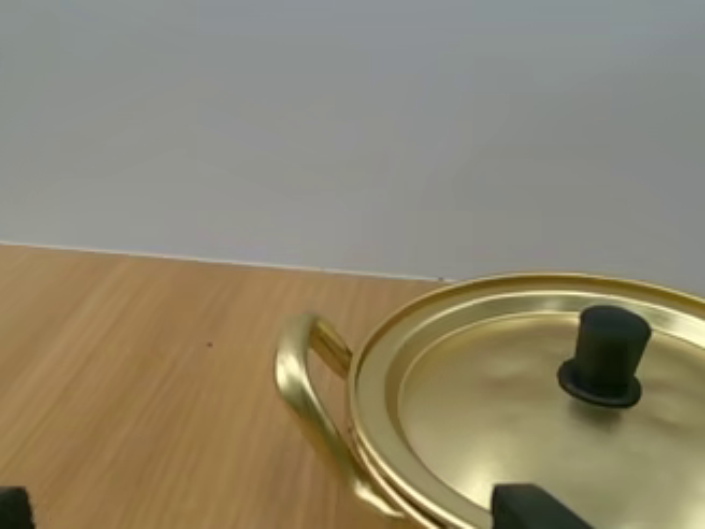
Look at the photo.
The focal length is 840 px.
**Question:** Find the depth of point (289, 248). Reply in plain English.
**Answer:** The depth is 50.6 cm.

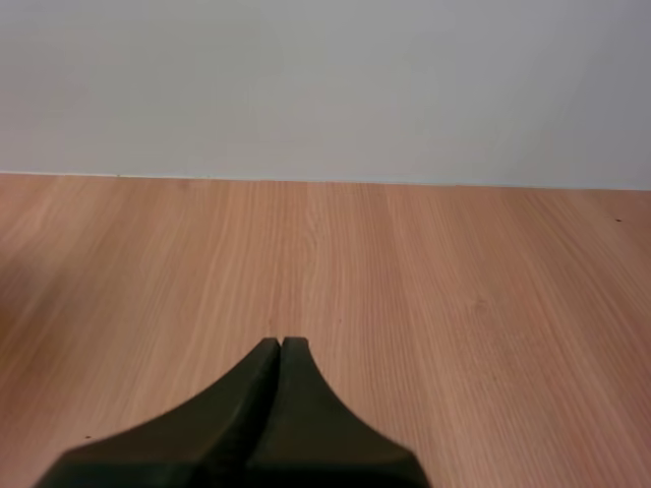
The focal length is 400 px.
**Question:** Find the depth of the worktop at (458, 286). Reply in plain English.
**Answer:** The depth is 32.6 cm.

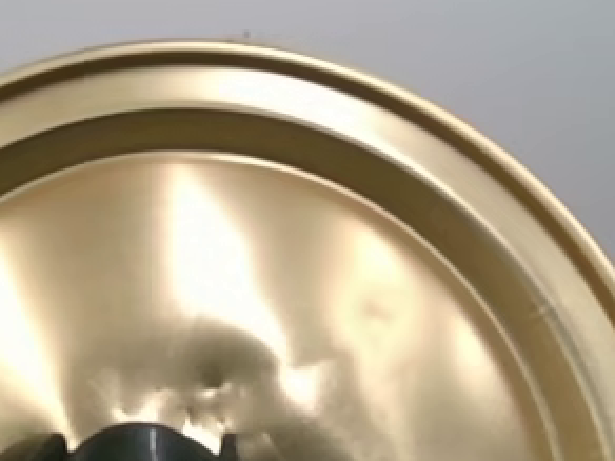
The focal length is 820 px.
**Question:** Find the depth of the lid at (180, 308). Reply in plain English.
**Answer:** The depth is 14.8 cm.

